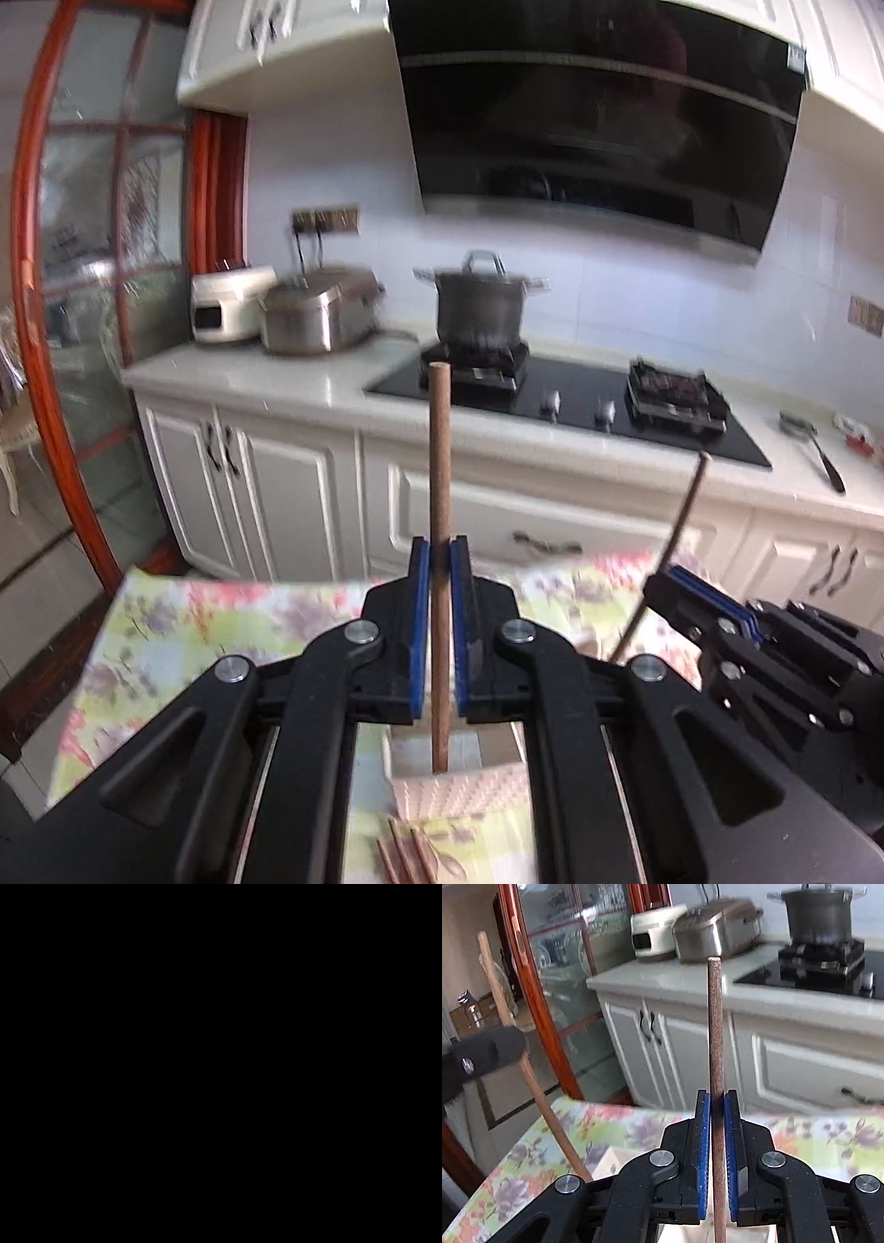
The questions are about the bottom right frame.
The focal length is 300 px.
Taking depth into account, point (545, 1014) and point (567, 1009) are 0.5 ft apart.
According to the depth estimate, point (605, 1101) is 5.7 ft from the camera.
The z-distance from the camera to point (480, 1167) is 5.0 ft.
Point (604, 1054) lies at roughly 5.4 ft from the camera.
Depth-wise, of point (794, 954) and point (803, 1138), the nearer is point (803, 1138).
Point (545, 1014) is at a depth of 4.3 ft.
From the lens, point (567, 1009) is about 4.7 ft away.
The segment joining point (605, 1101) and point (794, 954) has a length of 4.4 ft.
